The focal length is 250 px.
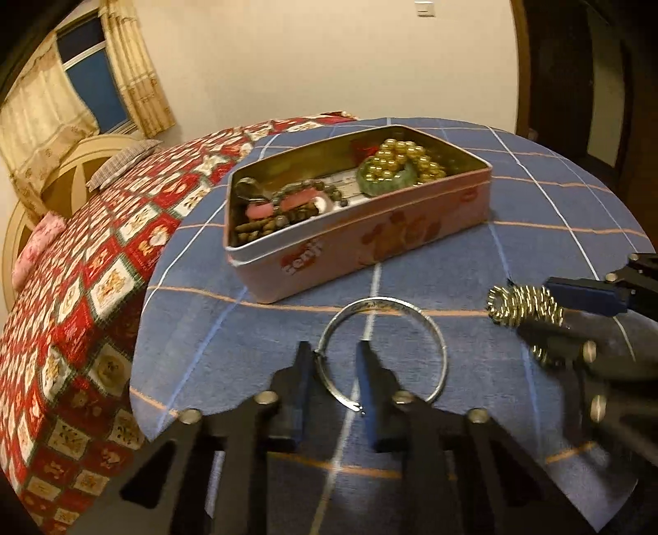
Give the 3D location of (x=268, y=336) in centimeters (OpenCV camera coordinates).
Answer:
(-3.7, 3.1, 14.3)

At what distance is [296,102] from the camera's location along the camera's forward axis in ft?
4.692

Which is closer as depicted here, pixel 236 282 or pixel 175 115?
pixel 236 282

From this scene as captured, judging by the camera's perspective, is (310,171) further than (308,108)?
No

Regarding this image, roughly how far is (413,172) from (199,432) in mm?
233

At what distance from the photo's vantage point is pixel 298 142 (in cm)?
35.0

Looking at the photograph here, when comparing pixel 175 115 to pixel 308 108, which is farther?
pixel 175 115

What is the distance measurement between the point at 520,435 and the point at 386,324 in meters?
0.097

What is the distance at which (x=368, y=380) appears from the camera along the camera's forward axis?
0.294ft

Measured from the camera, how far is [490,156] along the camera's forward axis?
261 millimetres

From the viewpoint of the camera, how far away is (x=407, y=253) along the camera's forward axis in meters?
0.173

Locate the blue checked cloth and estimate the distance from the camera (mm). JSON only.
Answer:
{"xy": [535, 198], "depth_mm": 190}

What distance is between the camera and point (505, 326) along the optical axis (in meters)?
0.119

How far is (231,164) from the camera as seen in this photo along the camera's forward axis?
0.390 m

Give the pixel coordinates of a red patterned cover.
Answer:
[82, 288]

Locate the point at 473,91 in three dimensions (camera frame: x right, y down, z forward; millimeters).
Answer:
(710, -957, 840)

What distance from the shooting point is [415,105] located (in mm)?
1084

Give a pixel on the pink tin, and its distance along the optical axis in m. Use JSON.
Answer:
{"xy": [370, 247], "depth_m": 0.160}

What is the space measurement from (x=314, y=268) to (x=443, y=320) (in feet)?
0.273

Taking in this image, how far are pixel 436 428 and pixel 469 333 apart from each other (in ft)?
0.252

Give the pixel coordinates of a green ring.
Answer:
(383, 181)
